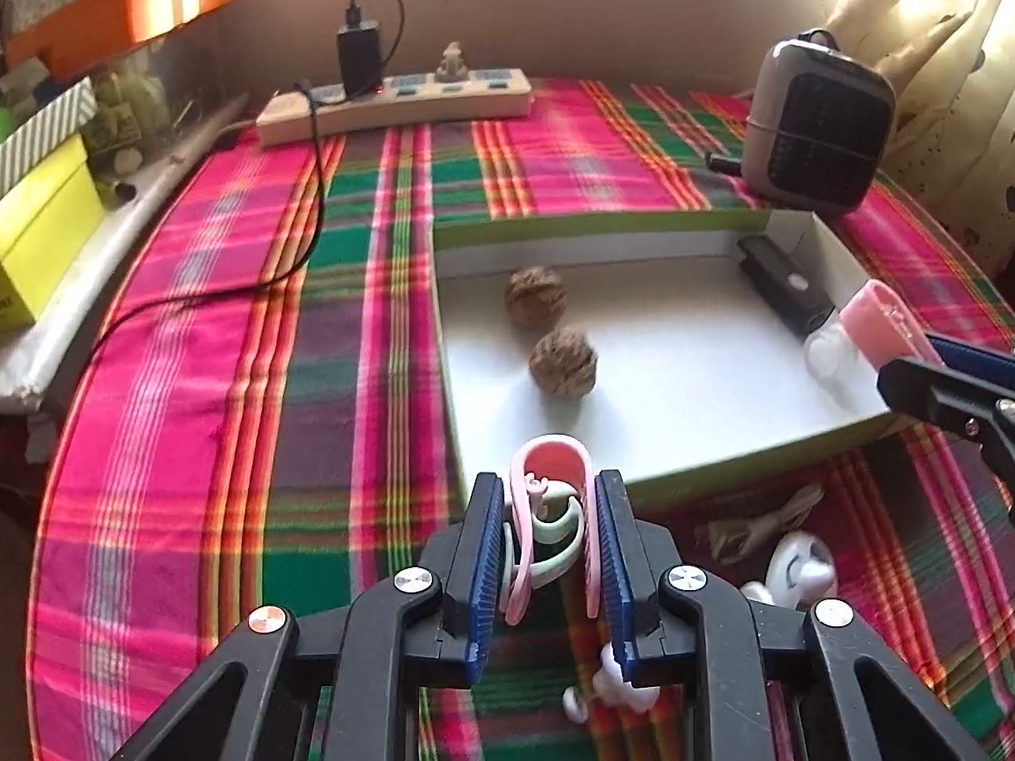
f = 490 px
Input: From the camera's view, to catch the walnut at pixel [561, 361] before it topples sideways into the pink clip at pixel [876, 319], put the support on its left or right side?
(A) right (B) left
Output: A
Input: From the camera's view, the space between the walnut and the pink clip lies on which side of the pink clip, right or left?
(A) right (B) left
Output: B
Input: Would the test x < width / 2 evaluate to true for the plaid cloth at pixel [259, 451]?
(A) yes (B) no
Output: A
